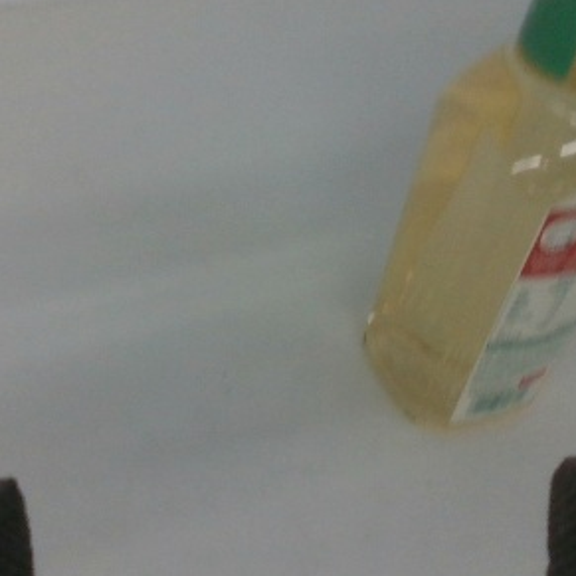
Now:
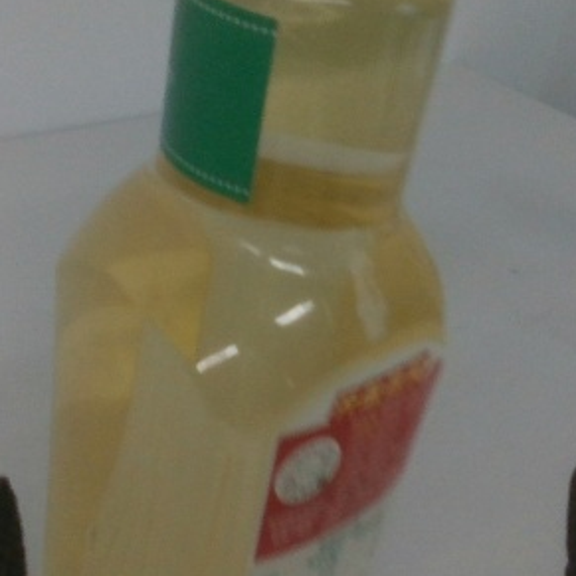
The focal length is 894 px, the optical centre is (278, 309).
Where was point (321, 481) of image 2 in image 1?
[568, 243]
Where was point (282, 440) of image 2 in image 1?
[551, 212]
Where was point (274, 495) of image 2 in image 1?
[538, 243]
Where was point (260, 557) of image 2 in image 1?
[523, 275]
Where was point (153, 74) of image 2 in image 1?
out of view
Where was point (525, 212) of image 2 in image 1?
out of view
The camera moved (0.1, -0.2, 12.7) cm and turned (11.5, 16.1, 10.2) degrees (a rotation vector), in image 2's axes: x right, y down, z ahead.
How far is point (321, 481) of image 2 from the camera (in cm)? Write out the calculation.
Match in image 1: (568, 243)
Lens distortion: small
Corrected for the turn = (568, 243) rotated by (-11.5, -16.1, -10.2) degrees = (308, 396)
Parallax in y = 396 - 481 = -85 px
Pixels from centre = 396 - 309 = 87 px
Depth = (focal length * move down - pixels from centre * move ahead) / parallax = (894 * (-0.2) - 87 * 12.7) / (-85) = (-178.8 - 1104.9) / (-85) = -1283.7 / (-85) = 15.1 cm
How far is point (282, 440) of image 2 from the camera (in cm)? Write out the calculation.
Match in image 1: (551, 212)
Lens distortion: small
Corrected for the turn = (551, 212) rotated by (-11.5, -16.1, -10.2) degrees = (287, 370)
Parallax in y = 370 - 440 = -70 px
Pixels from centre = 370 - 309 = 61 px
Depth = (focal length * move down - pixels from centre * move ahead) / parallax = (894 * (-0.2) - 61 * 12.7) / (-70) = (-178.8 - 774.7) / (-70) = -953.5 / (-70) = 13.6 cm
